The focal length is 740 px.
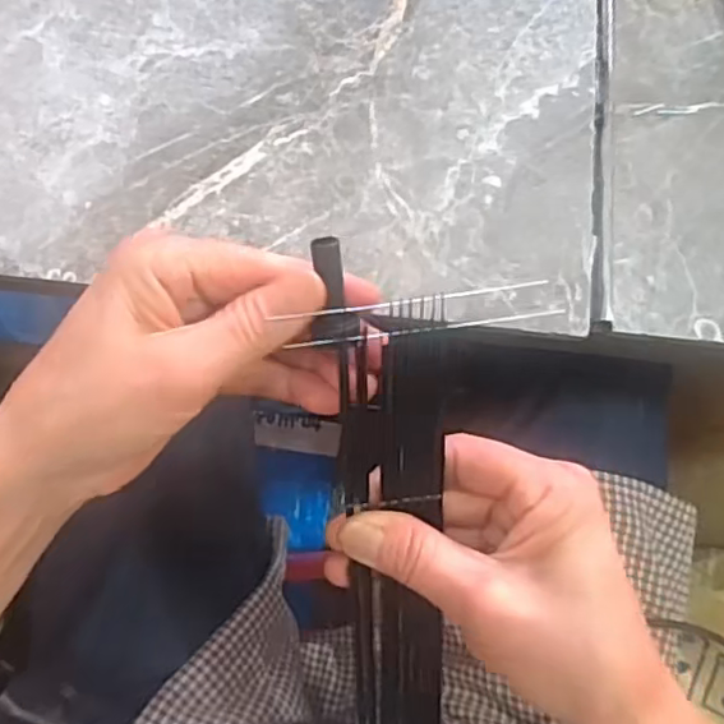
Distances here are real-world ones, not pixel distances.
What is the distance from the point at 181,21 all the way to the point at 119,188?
0.090 m

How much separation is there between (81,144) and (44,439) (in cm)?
16.2

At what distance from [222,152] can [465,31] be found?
0.438 ft

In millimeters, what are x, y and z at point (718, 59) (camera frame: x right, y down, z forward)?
(172, -149, 363)

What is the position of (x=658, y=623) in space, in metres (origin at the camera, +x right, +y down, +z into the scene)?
(0.177, 0.156, 0.470)

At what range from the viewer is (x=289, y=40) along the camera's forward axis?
34.8 cm

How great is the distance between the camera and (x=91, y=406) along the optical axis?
0.231m

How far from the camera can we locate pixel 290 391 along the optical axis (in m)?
0.284

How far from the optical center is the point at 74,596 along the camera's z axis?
460 millimetres

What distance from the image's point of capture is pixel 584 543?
26.4 cm

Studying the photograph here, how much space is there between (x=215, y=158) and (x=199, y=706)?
305 mm

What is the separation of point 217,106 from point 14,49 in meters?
0.101

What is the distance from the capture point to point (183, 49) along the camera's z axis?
0.342 metres

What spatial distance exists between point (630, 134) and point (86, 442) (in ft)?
0.921

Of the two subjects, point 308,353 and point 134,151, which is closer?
point 308,353

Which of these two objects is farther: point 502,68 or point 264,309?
point 502,68

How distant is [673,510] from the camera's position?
0.480 m

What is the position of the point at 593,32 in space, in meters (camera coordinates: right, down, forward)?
(0.112, -0.163, 0.361)

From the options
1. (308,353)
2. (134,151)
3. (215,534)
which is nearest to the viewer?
(308,353)

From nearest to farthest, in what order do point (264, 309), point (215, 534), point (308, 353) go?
1. point (264, 309)
2. point (308, 353)
3. point (215, 534)

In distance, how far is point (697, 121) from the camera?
35.7cm

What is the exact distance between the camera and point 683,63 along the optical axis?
1.186 ft
